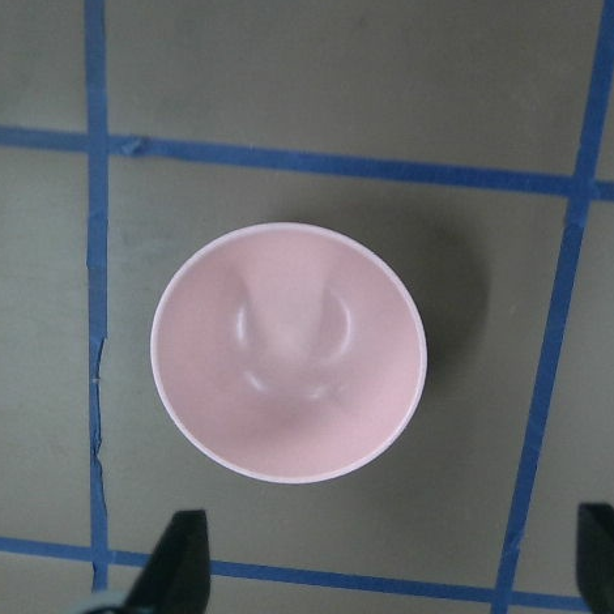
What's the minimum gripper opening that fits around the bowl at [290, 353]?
Close to 119 millimetres.
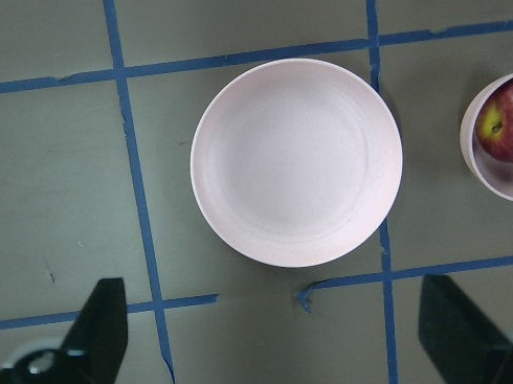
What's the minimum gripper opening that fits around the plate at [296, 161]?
Close to 198 millimetres.
